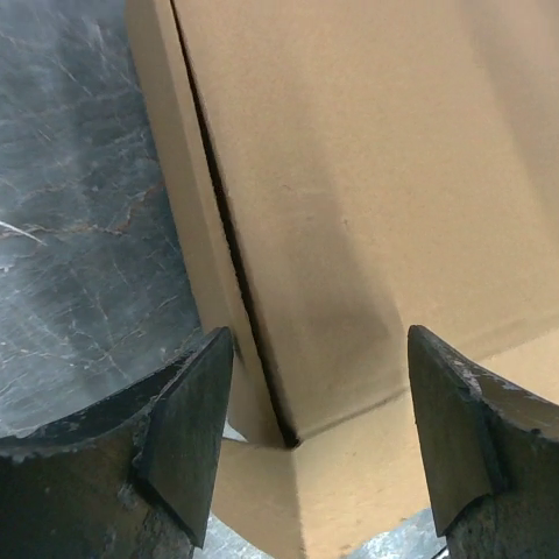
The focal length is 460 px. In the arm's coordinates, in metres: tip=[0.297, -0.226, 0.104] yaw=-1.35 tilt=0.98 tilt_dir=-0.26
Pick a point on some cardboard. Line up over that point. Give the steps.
Cardboard: at (416, 162)
Where the gripper would land: (314, 337)
Gap right in the image ≈ 0.048 m
Gap up in the image ≈ 0.063 m
Image right, in the arm's axes = (cos(yaw), sin(yaw)) = (cos(-1.35), sin(-1.35)) = (0.219, -0.976)
Image up, in the arm's axes = (-sin(yaw), cos(yaw)) = (0.976, 0.219)
Move = gap right × image right + gap up × image up = 0.048 × (0.219, -0.976) + 0.063 × (0.976, 0.219) = (0.072, -0.033) m
Goal = tip + move = (0.297, -0.226) + (0.072, -0.033) = (0.369, -0.259) m
Length of the move = √(0.072² + (-0.033)²) = 0.079 m
Lined up before the move (within 0.02 m)? 0.079 ≥ 0.02, so no
